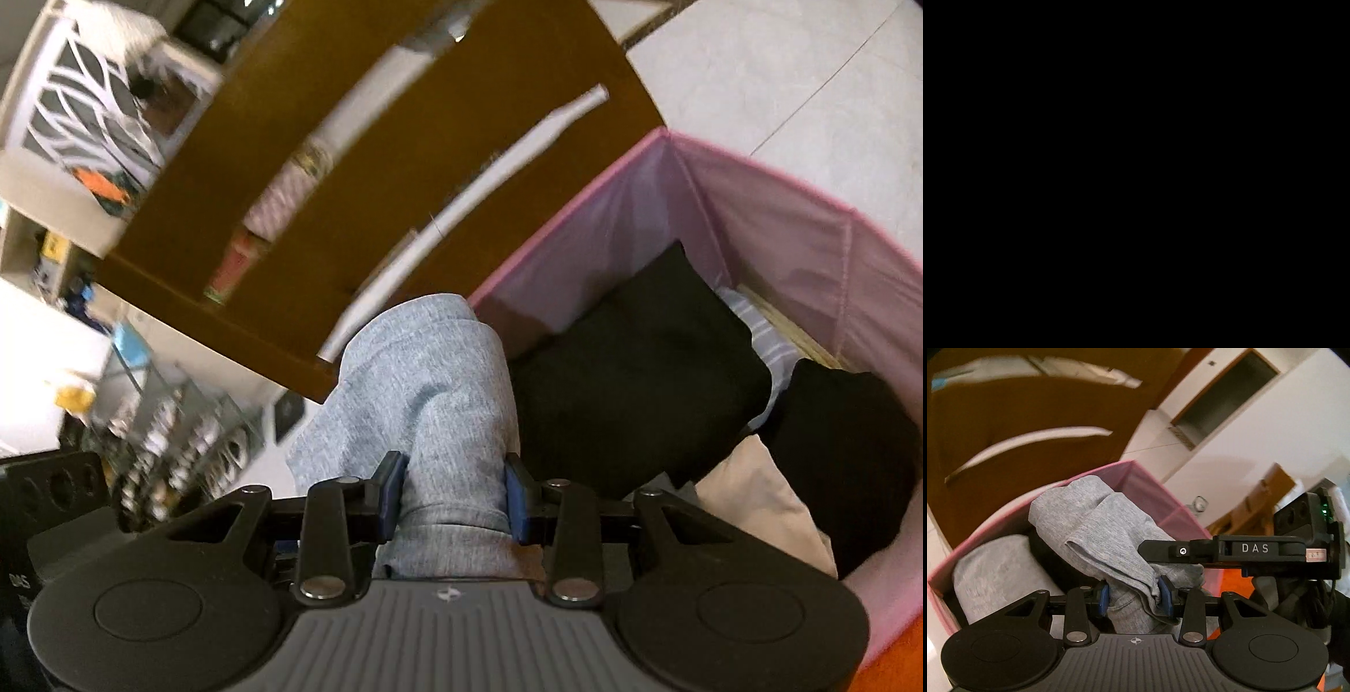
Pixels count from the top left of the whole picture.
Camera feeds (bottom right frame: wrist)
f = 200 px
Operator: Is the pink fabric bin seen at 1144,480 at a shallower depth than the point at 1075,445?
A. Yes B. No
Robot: B. No
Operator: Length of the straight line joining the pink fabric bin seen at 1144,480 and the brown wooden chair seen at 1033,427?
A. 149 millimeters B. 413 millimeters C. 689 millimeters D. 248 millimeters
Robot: D. 248 millimeters
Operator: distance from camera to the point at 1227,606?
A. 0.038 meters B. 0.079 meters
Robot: B. 0.079 meters
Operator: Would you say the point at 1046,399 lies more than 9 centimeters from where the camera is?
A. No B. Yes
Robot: B. Yes
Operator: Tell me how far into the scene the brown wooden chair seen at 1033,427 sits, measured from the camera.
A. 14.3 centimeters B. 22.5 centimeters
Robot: B. 22.5 centimeters
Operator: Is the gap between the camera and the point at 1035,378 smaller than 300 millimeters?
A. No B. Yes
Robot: B. Yes
